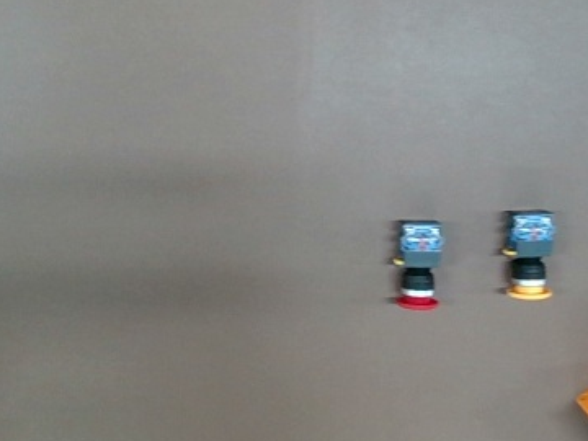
Give me the range from the camera to the spot at pixel <193, 7>. Give it in metres.
Answer: 0.537
Give the 3D distance separating the spot at pixel <485, 409> and the spot at pixel <505, 311>. Give it in metres.
Answer: 0.099
Work out how far the spot at pixel <79, 322> is from the camera's viewpoint. Give it in metres.
Answer: 0.586
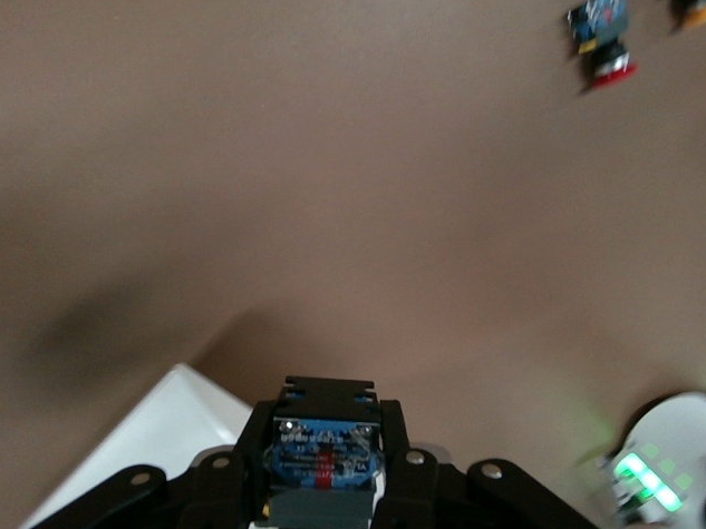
Give me the range from the camera to the spot at pixel <134, 401>. Give it in metres.
Answer: 0.454
Give the 3D distance separating the spot at pixel <263, 497> and the spot at pixel <134, 401>. Give it in metres.
Answer: 0.387
Work out how far the spot at pixel <70, 254> is from the camera's viewpoint. Give it in metres.
Answer: 0.396
